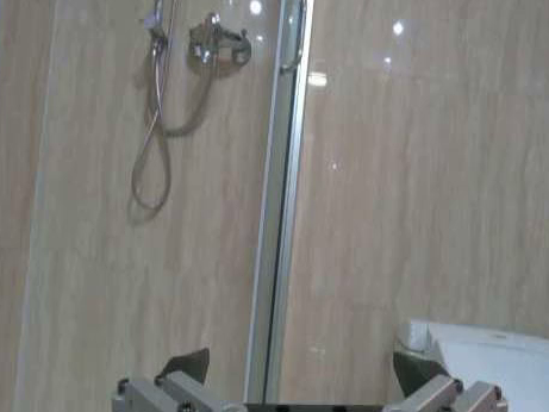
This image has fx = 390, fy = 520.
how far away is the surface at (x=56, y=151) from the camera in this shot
In camera coordinates, the surface at (x=56, y=151) has a depth of 135.0 centimetres.

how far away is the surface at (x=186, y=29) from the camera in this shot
In camera coordinates, the surface at (x=186, y=29) has a depth of 139.1 centimetres.

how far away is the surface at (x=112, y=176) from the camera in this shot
In camera coordinates, the surface at (x=112, y=176) has a depth of 134.5 centimetres.

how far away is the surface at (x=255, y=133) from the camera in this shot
In camera coordinates, the surface at (x=255, y=133) has a depth of 136.2 centimetres.

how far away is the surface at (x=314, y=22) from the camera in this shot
In camera coordinates, the surface at (x=314, y=22) has a depth of 137.1 centimetres.

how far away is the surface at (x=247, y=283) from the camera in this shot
In camera coordinates, the surface at (x=247, y=283) has a depth of 130.2 centimetres.

